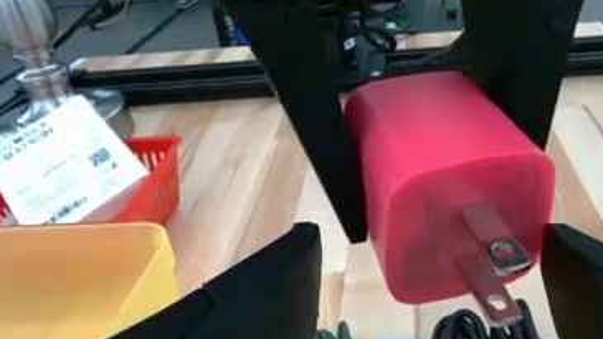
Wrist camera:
The real-world distance between the point at <493, 210> and the point at <331, 305> is approximately 24.6 centimetres.
The distance from the point at <32, 199> to the point at <575, 324> is 38.9 centimetres.
Between the point at <167, 138> and the point at <278, 328>, the one lying at greater depth is the point at <167, 138>.
Taking depth into account, the point at <278, 328> and the point at <167, 138> are 36.7 centimetres apart.
The estimated depth of the point at <493, 210> from the camera is 9.7 centimetres.
In camera coordinates, the point at <575, 324> has a depth of 8.5 centimetres.
Ranking the point at <32, 199> and the point at <331, 305> by depth, the farther comes out as the point at <32, 199>.
